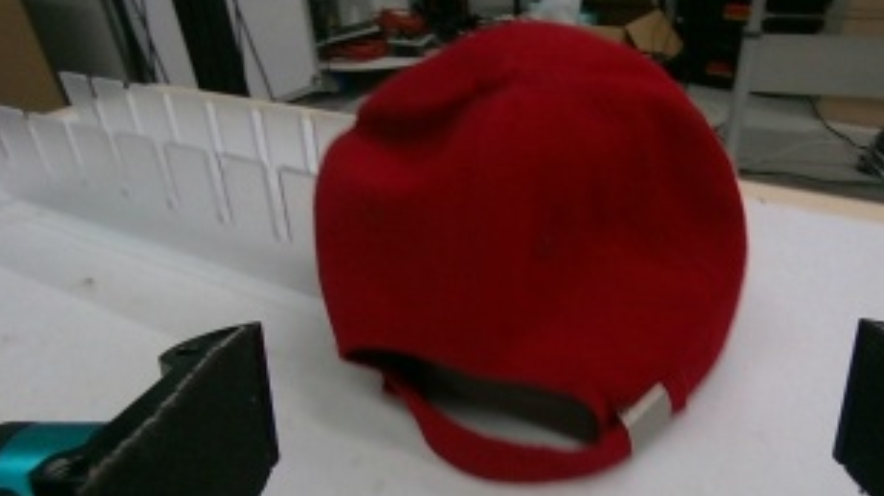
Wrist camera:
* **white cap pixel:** White cap not found.
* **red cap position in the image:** 532,225
